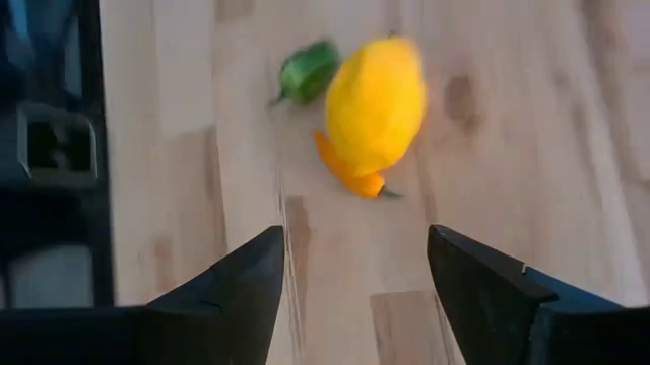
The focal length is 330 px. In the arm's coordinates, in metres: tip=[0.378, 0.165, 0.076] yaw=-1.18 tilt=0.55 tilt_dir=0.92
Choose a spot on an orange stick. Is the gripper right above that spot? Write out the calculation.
Orange stick: pixel (348, 169)
Going straight down, the gripper lands at: (391, 231)
Gap right in the image ≈ -0.018 m
Gap up in the image ≈ 0.031 m
Image right, in the arm's axes = (cos(yaw), sin(yaw)) = (cos(-1.18), sin(-1.18)) = (0.381, -0.925)
Image up, in the arm's axes = (-sin(yaw), cos(yaw)) = (0.925, 0.381)
Move = gap right × image right + gap up × image up = -0.018 × (0.381, -0.925) + 0.031 × (0.925, 0.381) = (0.022, 0.028) m
Target = tip + move = (0.378, 0.165) + (0.022, 0.028) = (0.400, 0.193) m
Distance to move = √(0.022² + 0.028²) = 0.036 m
Lined up (within 0.02 m)? 0.036 ≥ 0.02, so no
